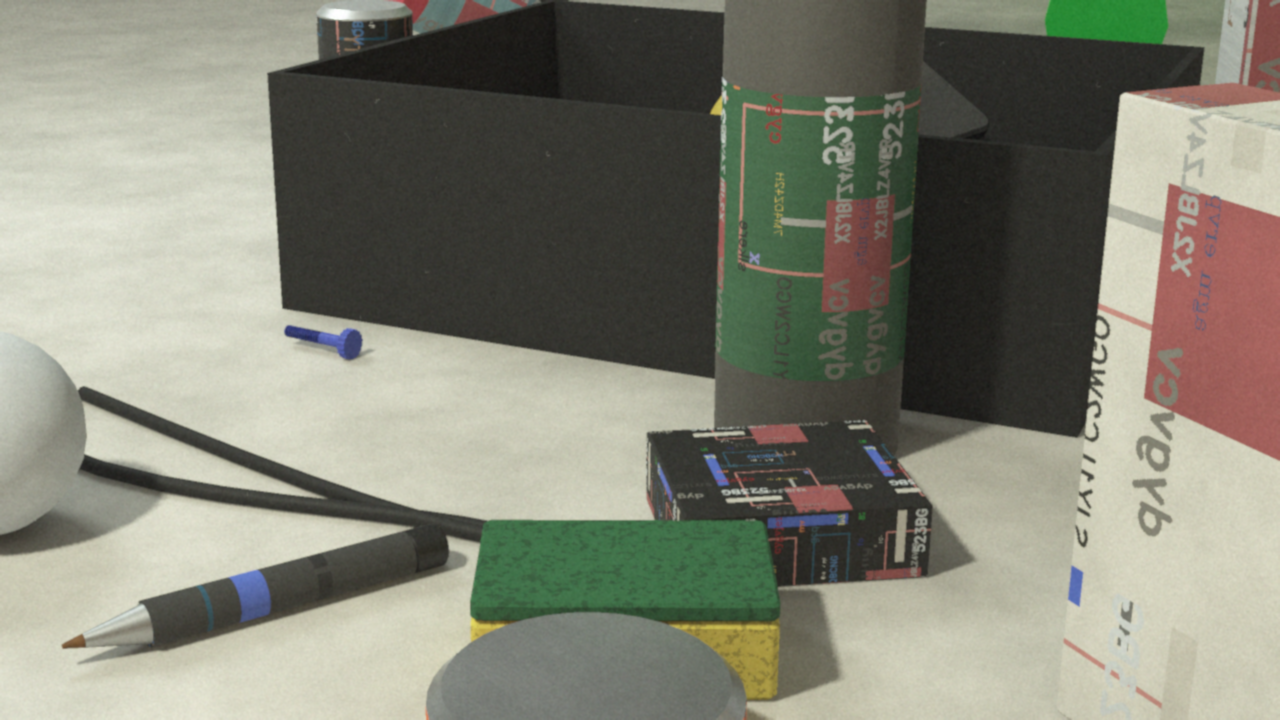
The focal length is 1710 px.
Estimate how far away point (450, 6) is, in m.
1.150
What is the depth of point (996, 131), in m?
0.986
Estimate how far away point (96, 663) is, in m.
0.528
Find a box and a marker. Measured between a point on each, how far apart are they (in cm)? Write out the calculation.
Box: at (799, 495), depth ~ 58.4 cm
Marker: at (270, 589), depth ~ 55.1 cm
Offset across the image ~ 17.6 cm
Depth offset = 58.4 - 55.1 = 3.3 cm
Straight-line distance = sqrt(offset across the image**2 + depth offset**2) = sqrt(17.6**2 + 3.3**2) = 17.9 cm
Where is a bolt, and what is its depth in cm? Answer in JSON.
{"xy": [343, 342], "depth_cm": 78.7}
